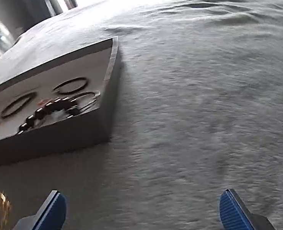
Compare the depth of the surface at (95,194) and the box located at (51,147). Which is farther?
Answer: The box located at (51,147) lies farther out.
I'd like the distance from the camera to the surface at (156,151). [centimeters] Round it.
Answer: Maybe 18 centimeters.
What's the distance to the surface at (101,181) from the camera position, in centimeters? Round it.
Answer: About 18 centimeters.
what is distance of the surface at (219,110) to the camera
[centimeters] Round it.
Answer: The surface at (219,110) sits about 19 centimeters away.
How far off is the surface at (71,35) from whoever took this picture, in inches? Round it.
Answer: It's 24 inches away.
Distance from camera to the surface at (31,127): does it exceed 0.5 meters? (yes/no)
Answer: No.
